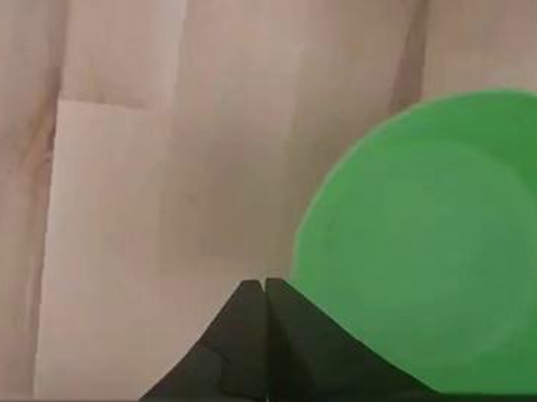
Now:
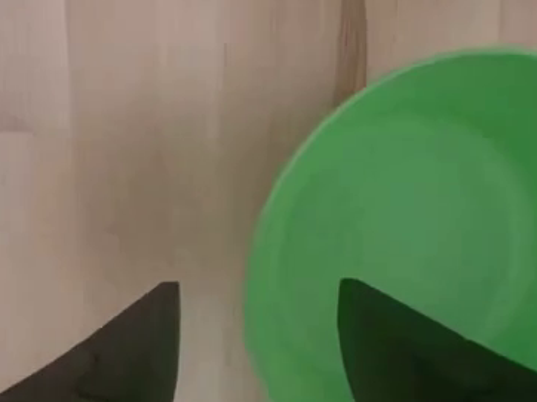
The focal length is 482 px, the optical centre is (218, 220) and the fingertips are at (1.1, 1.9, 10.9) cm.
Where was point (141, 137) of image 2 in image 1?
[226, 127]
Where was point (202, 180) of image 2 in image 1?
[269, 168]
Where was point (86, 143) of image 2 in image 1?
[182, 126]
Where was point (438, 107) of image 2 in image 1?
[473, 135]
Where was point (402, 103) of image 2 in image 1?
[443, 127]
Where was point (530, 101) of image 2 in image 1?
out of view
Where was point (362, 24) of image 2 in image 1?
[420, 60]
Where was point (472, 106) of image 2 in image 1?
[502, 138]
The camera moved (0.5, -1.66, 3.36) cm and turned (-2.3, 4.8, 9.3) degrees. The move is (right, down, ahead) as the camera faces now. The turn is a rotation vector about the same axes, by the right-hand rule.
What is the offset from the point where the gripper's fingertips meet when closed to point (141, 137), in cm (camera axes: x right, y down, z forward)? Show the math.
In image 1: (226, 127)
Lens distortion: small
Without the rotation = (226, 127) rotated by (2.3, -4.8, -9.3) degrees = (169, 110)
Disparity in x = 169 - 141 = 28 px
Pixels from centre = 169 - 218 = -49 px
Depth = (focal length · move right - pixels from centre · move ahead) / disparity = (482 · 0.5 - (-49) · 3.36) / 28 = (241 - (-164.64)) / 28 = 405.64 / 28 = 14.5 cm
Right of the camera = (x - centre x) · depth / focal length = (141 - 218) · 14.5 / 482 = -2.3 cm
Down from the camera = (y - centre y) · depth / focal length = (137 - 220) · 14.5 / 482 = -2.5 cm
From the fingertips = (right, down, depth) - fingertips = (-2.3, -2.5, 14.5) - (1.1, 1.9, 10.9) = (-3.4, -4.4, 3.6) cm
Would the fingertips close on that exact spot? no
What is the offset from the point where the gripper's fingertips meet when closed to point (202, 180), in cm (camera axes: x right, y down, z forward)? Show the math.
In image 1: (269, 168)
Lens distortion: small
Without the rotation = (269, 168) rotated by (2.3, -4.8, -9.3) degrees = (218, 144)
Disparity in y = 144 - 180 = -36 px
Pixels from centre = 144 - 220 = -76 px
Depth = (focal length · move down - pixels from centre · move ahead) / disparity = (482 · (-1.66) - (-76) · 3.36) / (-36) = (-800.12 - (-255.36)) / (-36) = -544.76 / (-36) = 15.1 cm
Right of the camera = (x - centre x) · depth / focal length = (202 - 218) · 15.1 / 482 = -0.5 cm
Down from the camera = (y - centre y) · depth / focal length = (180 - 220) · 15.1 / 482 = -1.3 cm
From the fingertips = (right, down, depth) - fingertips = (-0.5, -1.3, 15.1) - (1.1, 1.9, 10.9) = (-1.6, -3.2, 4.2) cm
Would the fingertips close on that exact spot? no
